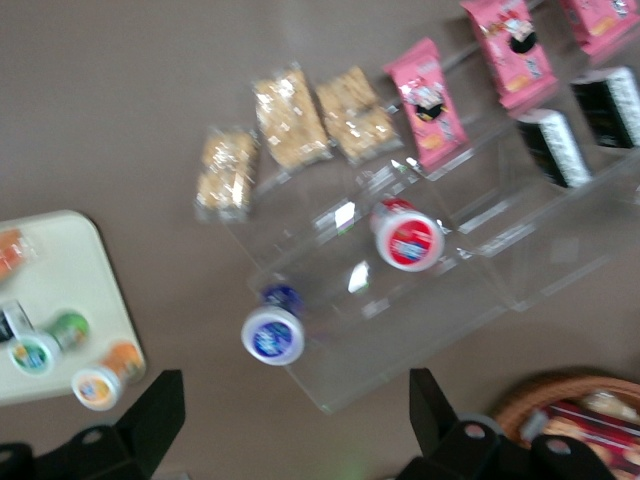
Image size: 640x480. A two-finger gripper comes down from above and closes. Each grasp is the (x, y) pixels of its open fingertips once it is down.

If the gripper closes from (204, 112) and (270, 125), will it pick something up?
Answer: No

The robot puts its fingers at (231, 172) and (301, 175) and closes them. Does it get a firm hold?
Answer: No

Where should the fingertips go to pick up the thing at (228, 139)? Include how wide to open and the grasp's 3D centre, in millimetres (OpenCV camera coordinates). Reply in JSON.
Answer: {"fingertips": [[197, 168], [261, 179]], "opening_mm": 83, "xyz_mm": [-121, -85, 490]}

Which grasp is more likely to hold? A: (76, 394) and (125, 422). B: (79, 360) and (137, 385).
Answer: B

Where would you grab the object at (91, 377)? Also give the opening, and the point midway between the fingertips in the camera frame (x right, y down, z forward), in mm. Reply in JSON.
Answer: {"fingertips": [[81, 359], [130, 394]], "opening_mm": 83, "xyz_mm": [-304, 191, 533]}

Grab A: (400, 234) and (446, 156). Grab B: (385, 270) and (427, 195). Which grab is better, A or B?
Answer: B

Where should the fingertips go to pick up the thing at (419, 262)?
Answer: [[371, 255], [438, 210]]

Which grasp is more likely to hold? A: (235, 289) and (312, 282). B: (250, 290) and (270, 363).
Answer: B

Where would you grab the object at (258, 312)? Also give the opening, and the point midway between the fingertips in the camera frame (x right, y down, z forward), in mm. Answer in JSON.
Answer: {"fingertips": [[238, 316], [314, 335]], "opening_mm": 84, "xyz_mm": [-50, 91, 410]}

